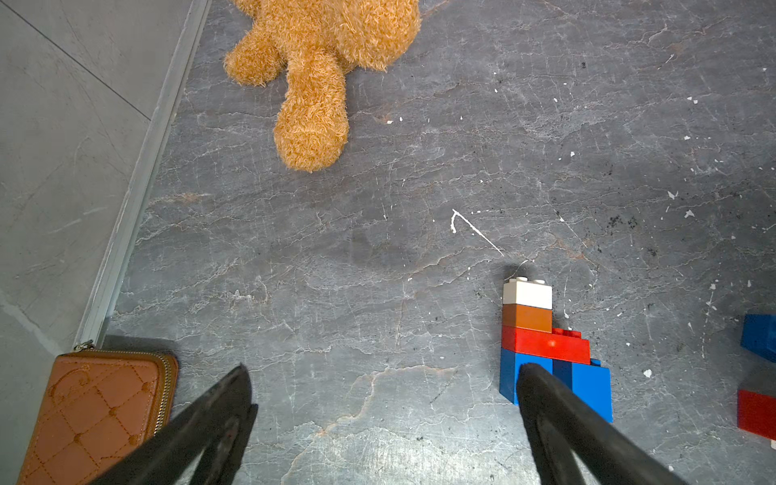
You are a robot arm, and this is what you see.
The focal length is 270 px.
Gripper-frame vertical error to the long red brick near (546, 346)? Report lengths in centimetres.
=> Move 10 centimetres down.
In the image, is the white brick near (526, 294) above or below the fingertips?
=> In the image, the white brick near (526, 294) is above the fingertips.
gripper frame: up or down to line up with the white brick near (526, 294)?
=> To aim directly at the white brick near (526, 294), the end effector must shift, in its own frame, down.
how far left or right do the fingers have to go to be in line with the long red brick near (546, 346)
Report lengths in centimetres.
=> Estimate: 14 centimetres right.
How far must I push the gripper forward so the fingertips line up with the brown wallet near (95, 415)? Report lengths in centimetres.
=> The brown wallet near (95, 415) is 8 centimetres ahead.
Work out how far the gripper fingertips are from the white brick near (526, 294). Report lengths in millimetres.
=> Close to 195 millimetres.
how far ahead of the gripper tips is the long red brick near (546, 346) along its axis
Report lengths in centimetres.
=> Close to 10 centimetres.
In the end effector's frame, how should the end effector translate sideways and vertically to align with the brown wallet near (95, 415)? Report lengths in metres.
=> The gripper should go 0.24 metres left and 0.14 metres down.
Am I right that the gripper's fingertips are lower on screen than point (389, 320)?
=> Yes.
